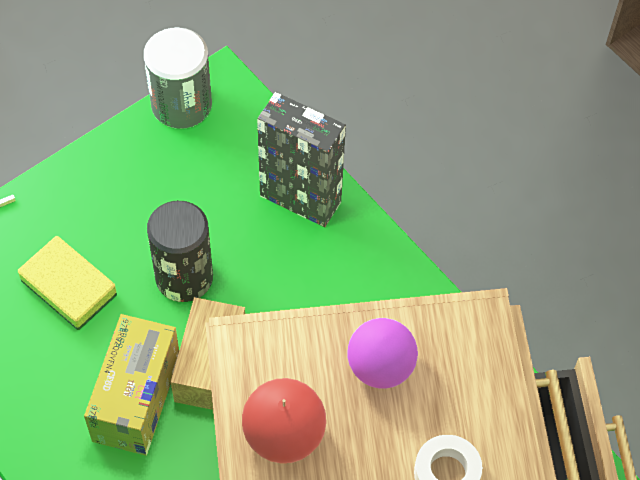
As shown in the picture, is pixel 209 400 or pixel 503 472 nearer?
pixel 503 472

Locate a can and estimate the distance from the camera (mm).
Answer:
(180, 250), 1575 mm

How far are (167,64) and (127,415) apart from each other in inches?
16.53

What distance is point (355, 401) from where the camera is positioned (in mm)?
1319

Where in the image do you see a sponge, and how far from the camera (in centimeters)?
(67, 283), 166.1 centimeters

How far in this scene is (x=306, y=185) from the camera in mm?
1671

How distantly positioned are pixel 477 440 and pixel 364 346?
13.2 centimetres

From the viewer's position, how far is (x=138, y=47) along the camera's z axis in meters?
2.78

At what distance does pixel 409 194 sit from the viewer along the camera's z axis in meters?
2.63

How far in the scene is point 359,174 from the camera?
8.703ft

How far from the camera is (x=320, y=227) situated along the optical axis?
173.1cm

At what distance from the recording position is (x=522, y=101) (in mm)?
2736

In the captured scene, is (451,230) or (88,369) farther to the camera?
(451,230)

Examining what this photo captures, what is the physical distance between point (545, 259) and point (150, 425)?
3.824 feet

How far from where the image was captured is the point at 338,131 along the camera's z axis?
5.246 ft

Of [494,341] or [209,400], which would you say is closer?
[494,341]

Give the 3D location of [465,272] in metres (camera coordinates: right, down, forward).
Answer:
(0.251, 0.056, 2.560)

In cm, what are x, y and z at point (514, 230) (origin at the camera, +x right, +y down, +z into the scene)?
(34.1, -1.7, 260.2)

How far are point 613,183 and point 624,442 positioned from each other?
3.904 ft
